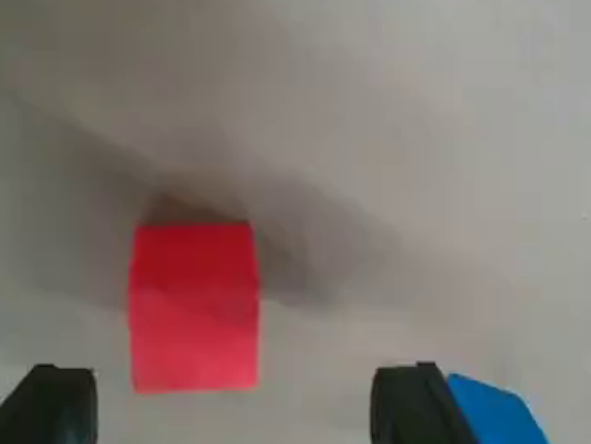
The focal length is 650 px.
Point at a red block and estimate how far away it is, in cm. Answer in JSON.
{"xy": [193, 304], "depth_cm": 16.8}
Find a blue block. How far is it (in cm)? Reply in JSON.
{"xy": [501, 423], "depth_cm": 22.8}
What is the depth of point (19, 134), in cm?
18.0
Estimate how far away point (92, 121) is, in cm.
18.2
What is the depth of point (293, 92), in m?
0.186
